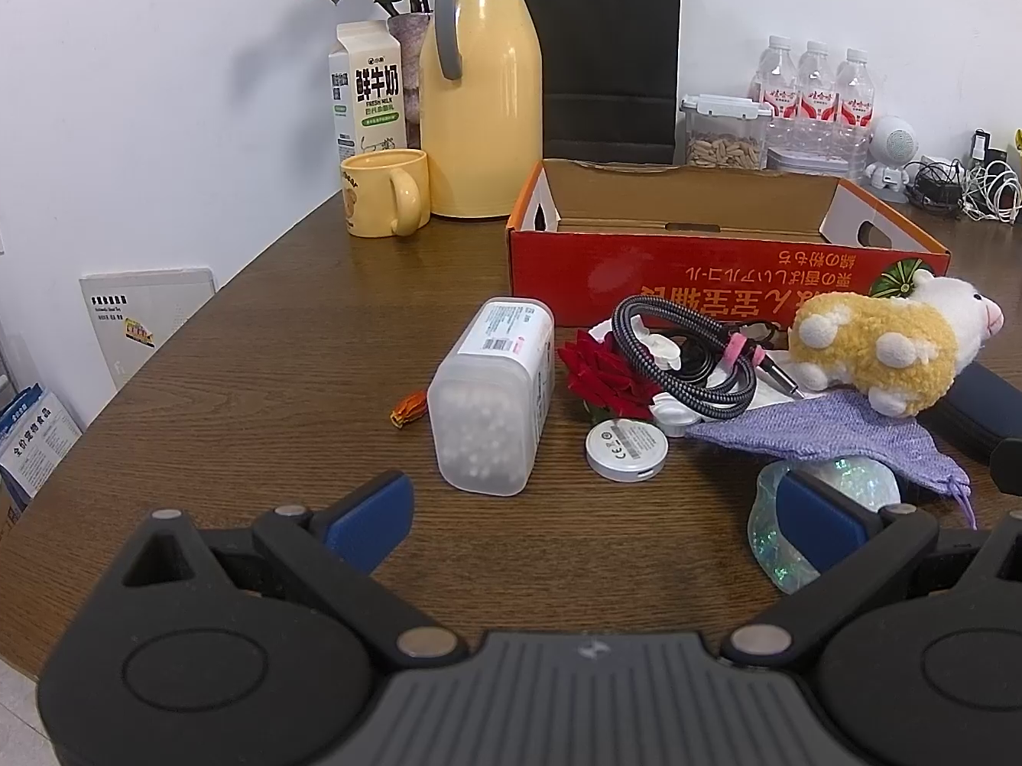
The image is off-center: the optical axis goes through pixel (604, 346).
Hey, could you tell me where the yellow thermos jug sits relative to the gripper camera? Give me x, y, z in cm, with the axes defined as x right, y down, z forward. (-11.4, -25.4, 53.3)
Camera-frame coordinates of the yellow mug (x right, y down, z forward), in cm? (-20.5, -14.1, 52.6)
Identify the round white disc and give its position relative to the camera as x, y, z in cm, using the axes x right, y down, z forward. (1.6, 5.5, 27.1)
